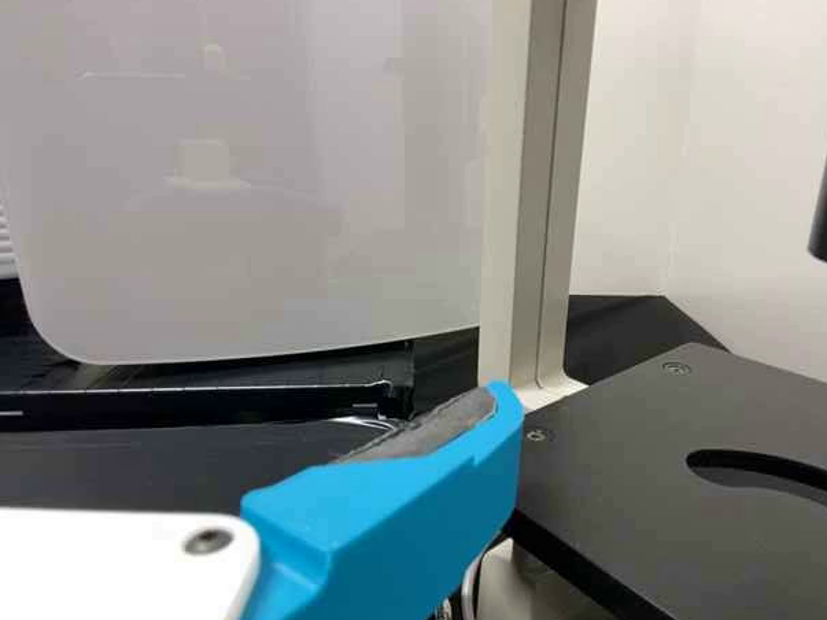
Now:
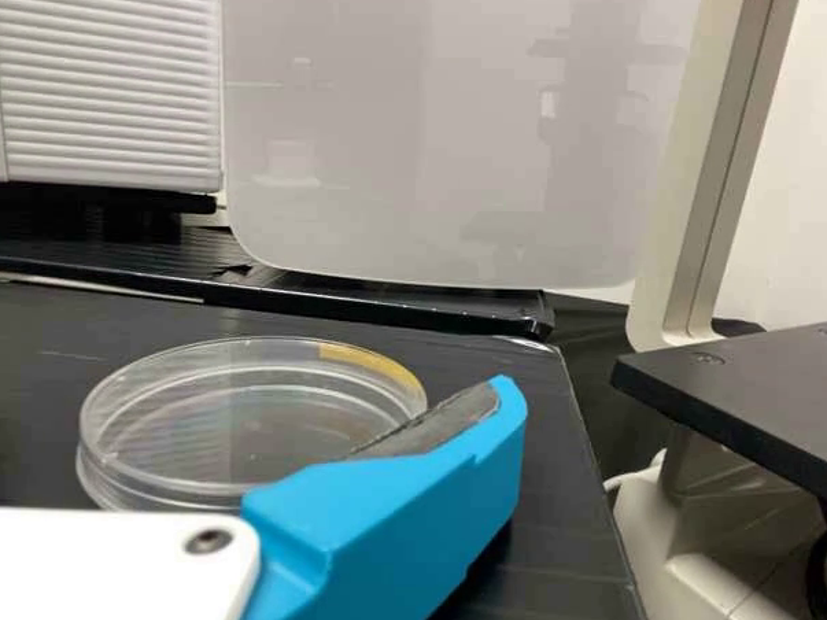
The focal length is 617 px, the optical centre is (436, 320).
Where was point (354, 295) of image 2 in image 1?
[189, 382]
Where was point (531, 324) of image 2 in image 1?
[388, 388]
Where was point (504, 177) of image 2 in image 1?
[341, 233]
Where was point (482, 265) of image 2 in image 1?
[335, 326]
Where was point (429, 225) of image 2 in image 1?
[269, 293]
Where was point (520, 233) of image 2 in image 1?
[371, 288]
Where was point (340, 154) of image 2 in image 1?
[151, 234]
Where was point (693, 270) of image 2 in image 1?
[531, 320]
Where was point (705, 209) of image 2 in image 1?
[531, 257]
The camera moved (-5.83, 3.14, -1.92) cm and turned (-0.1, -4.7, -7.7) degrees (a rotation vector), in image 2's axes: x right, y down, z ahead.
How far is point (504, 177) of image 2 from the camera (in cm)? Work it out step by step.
Same point in image 1: (341, 233)
Lens distortion: small
With the camera's turn undone = (341, 233) rotated by (0.1, 4.7, 7.7) degrees = (405, 224)
Shift in x = 405 - 504 = -99 px
Pixels from centre = 405 - 436 = -31 px
Depth = (focal length * move right - pixels from centre * move ahead) / shift = (617 * (-5.83) - (-31) * (-1.92)) / (-99) = (-3597.11 - 59.52) / (-99) = -3656.63 / (-99) = 36.9 cm
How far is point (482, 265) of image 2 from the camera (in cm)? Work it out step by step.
Same point in image 1: (335, 326)
Lens distortion: small
With the camera's turn undone = (335, 326) rotated by (0.1, 4.7, 7.7) degrees = (386, 315)
Shift in x = 386 - 482 = -96 px
Pixels from centre = 386 - 436 = -50 px
Depth = (focal length * move right - pixels from centre * move ahead) / shift = (617 * (-5.83) - (-50) * (-1.92)) / (-96) = (-3597.11 - 96) / (-96) = -3693.11 / (-96) = 38.5 cm
